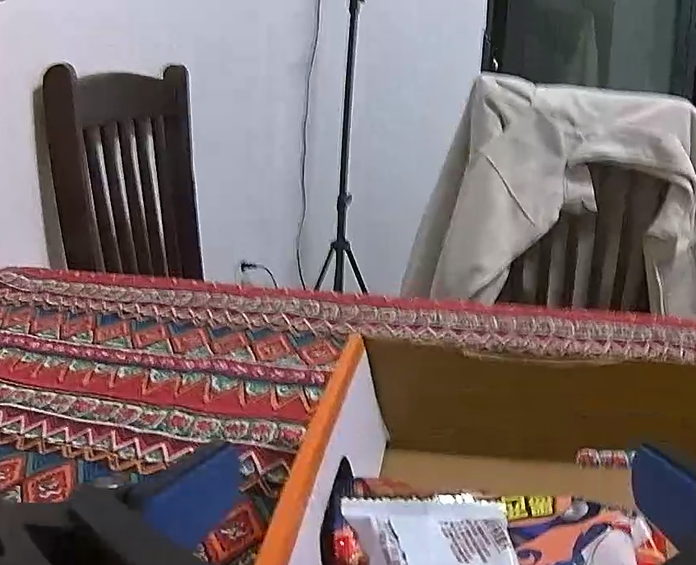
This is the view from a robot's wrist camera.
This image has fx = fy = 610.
Point 242,393 sits 405 mm from the camera.
In this image, the depth of the white packet seen at 444,557 is roughly 178 mm.
Seen from the camera, point 179,239 lies at a depth of 1060 mm.
In this image, the depth of the cardboard box seen at 608,405 is roughly 319 mm.
